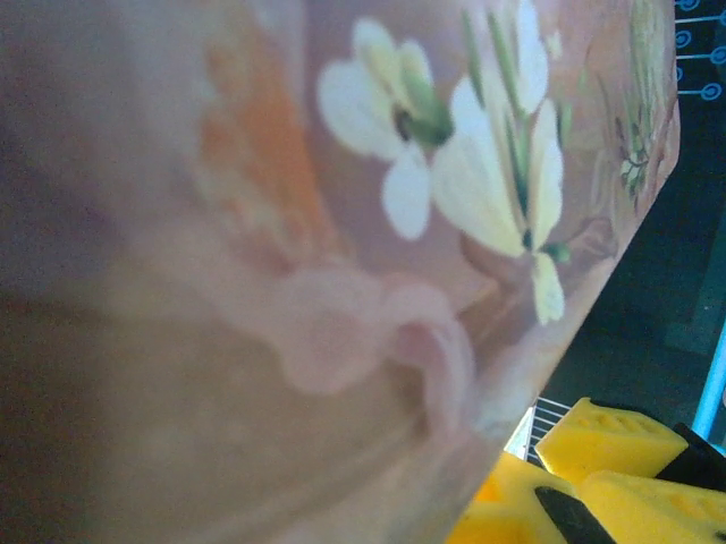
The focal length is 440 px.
Q1. Depth-wise, the spot at column 683, row 320 or the spot at column 118, row 427: which comes first?
A1. the spot at column 118, row 427

Q2. Determine whether the spot at column 385, row 298 or the spot at column 630, row 394 is closer to the camera.
A2. the spot at column 385, row 298

Q3. From the camera, how far is the spot at column 216, row 396?
A3. about 3.1 centimeters

Q4. What's the 3D distance the spot at column 683, row 320 to the spot at column 216, row 396?
A4. about 67.0 centimeters

Q5. I'd like the distance from the camera to the spot at column 69, row 103.
A5. about 2.8 centimeters

Q6. In this picture, how far from the camera is the spot at column 115, row 286?
A6. about 2.9 centimeters

Q7. The spot at column 385, row 298 is how far from the spot at column 118, row 427?
A7. about 2.3 centimeters

